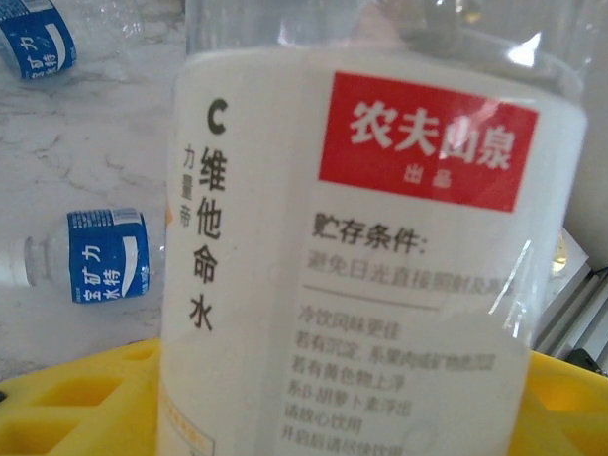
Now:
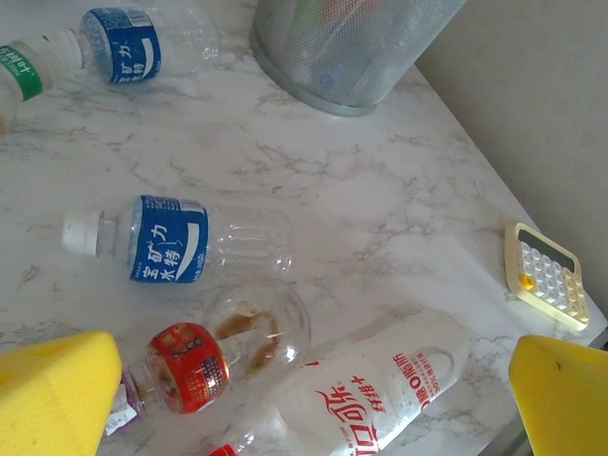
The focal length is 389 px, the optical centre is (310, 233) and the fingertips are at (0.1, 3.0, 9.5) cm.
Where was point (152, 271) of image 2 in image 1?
[94, 293]
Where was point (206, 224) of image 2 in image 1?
[144, 234]
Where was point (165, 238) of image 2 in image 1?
[100, 259]
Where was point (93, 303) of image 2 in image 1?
[41, 331]
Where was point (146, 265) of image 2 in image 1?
[85, 289]
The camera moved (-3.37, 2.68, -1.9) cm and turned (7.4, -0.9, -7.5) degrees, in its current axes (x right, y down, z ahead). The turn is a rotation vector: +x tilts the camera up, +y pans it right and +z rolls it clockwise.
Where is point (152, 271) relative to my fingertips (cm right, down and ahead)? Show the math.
Same point in image 1: (94, 293)
Lens distortion: small
Without the rotation = (94, 293) rotated by (-7.4, 0.9, 7.5) degrees = (88, 316)
Shift in x = 88 - 152 = -64 px
Pixels from centre = 88 - 310 = -222 px
Depth = (focal length * move right - pixels from centre * move ahead) / shift = (389 * (-3.37) - (-222) * (-1.9)) / (-64) = (-1310.93 - 421.8) / (-64) = -1732.73 / (-64) = 27.1 cm
Right of the camera = (x - centre x) * depth / focal length = (152 - 310) * 27.1 / 389 = -11.0 cm
Down from the camera = (y - centre y) * depth / focal length = (271 - 233) * 27.1 / 389 = 2.6 cm
From the fingertips = (right, down, depth) - fingertips = (-11.0, 2.6, 27.1) - (0.1, 3.0, 9.5) = (-11.1, -0.4, 17.6) cm
Would the fingertips close on that exact spot? no
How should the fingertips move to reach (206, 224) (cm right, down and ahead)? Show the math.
Same point in image 1: (144, 234)
Lens distortion: small
Without the rotation = (144, 234) rotated by (-7.4, 0.9, 7.5) degrees = (148, 263)
Shift in x = 148 - 206 = -58 px
Pixels from centre = 148 - 310 = -162 px
Depth = (focal length * move right - pixels from centre * move ahead) / shift = (389 * (-3.37) - (-162) * (-1.9)) / (-58) = (-1310.93 - 307.8) / (-58) = -1618.73 / (-58) = 27.9 cm
Right of the camera = (x - centre x) * depth / focal length = (206 - 310) * 27.9 / 389 = -7.5 cm
Down from the camera = (y - centre y) * depth / focal length = (224 - 233) * 27.9 / 389 = -0.6 cm
From the fingertips = (right, down, depth) - fingertips = (-7.5, -0.6, 27.9) - (0.1, 3.0, 9.5) = (-7.6, -3.6, 18.4) cm
Would the fingertips close on that exact spot? no
